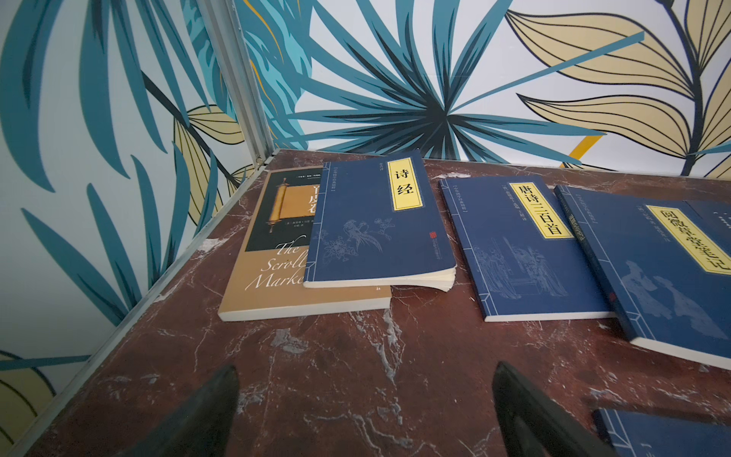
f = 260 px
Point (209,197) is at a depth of 0.384 metres.
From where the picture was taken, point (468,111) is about 0.377 metres away.
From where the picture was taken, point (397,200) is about 0.281 metres away.
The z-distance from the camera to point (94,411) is 0.179 metres.
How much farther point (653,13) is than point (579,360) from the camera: 0.091 metres.
